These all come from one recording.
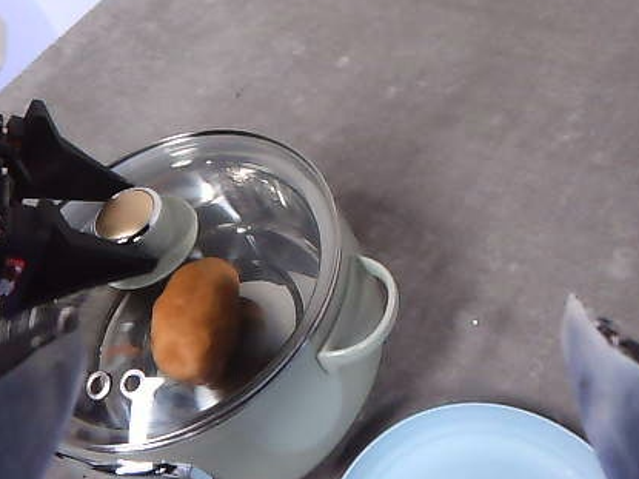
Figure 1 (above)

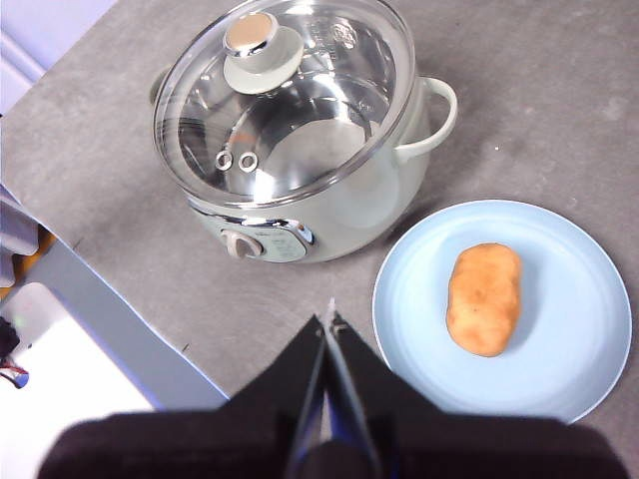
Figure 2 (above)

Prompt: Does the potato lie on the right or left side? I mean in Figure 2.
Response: right

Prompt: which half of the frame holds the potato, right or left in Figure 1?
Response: left

